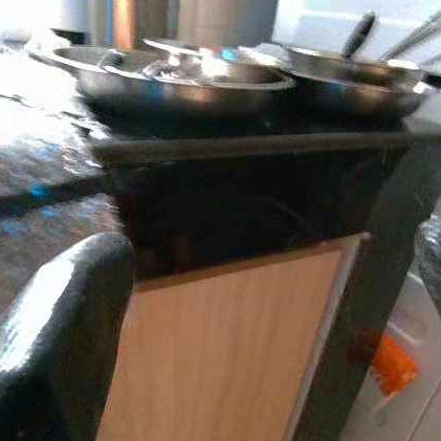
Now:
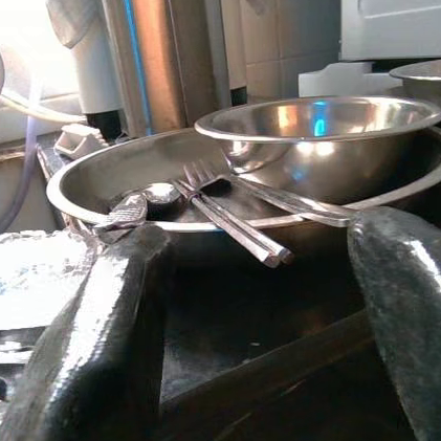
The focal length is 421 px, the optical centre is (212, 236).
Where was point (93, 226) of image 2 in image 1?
[78, 71]
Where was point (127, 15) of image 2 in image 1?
out of view
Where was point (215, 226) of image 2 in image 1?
[150, 78]
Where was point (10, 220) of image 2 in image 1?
out of view
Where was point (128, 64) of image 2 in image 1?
out of view
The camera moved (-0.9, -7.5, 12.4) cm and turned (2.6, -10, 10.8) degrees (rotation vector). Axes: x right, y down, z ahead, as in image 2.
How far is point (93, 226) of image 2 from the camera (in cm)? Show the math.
Same point in image 1: (78, 71)
Lens distortion: small
With the camera's turn undone = (78, 71) rotated by (-2.6, 10, -10.8) degrees = (132, 119)
Disparity in y = 119 − 226 = -107 px
Pixels from centre = 119 − 236 = -117 px
Depth = (focal length × move down − pixels from centre × move ahead) ÷ disparity = (421 × (-7.5) − (-117) × 12.4) ÷ (-107) = (-3157.5 − (-1450.8)) ÷ (-107) = -1706.7 ÷ (-107) = 16.0 cm
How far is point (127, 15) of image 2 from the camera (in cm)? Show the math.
Same point in image 1: out of view, so can't triangulate
Depth ≈ 34.8 cm
